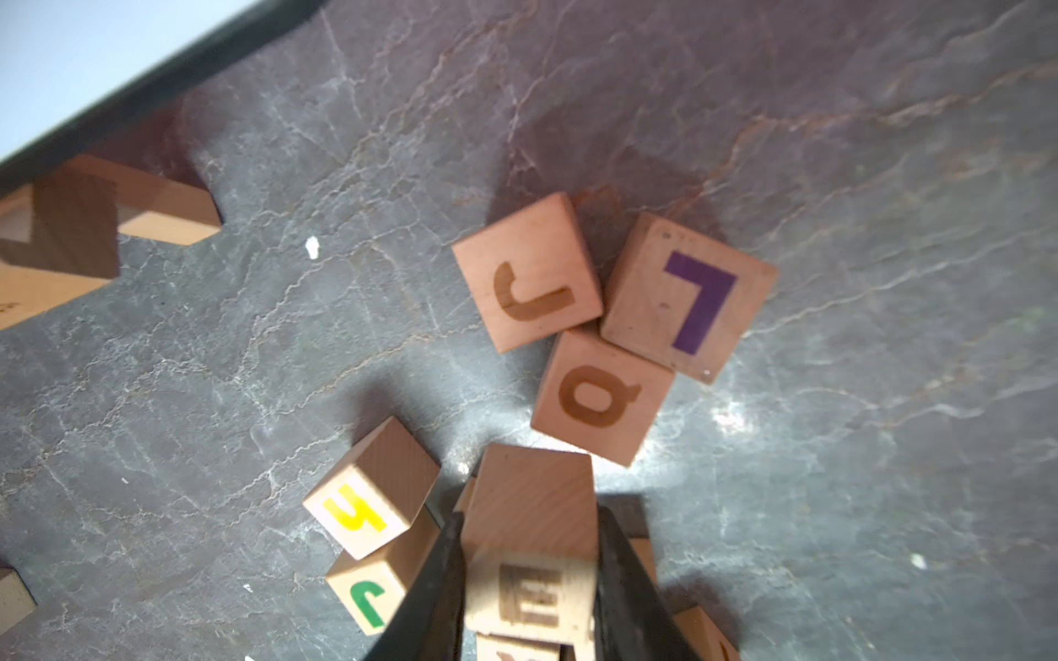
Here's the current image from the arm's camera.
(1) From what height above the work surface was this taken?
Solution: The camera is at 11.8 cm.
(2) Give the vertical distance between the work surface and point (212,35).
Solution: Its height is 5.4 cm.
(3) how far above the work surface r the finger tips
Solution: I'd estimate 4.5 cm.
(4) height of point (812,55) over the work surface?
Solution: Its height is 0.0 cm.
